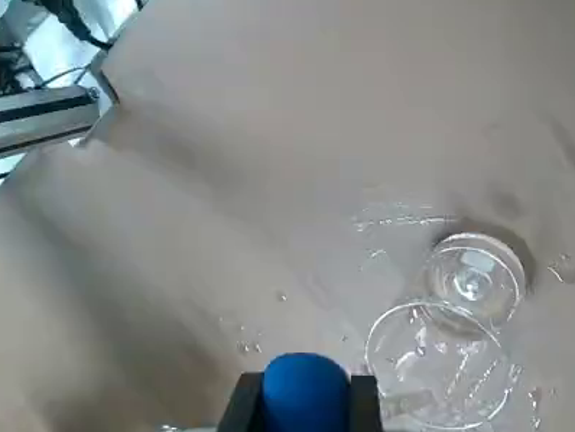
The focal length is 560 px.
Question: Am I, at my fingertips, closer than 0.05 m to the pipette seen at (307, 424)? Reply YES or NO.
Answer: YES

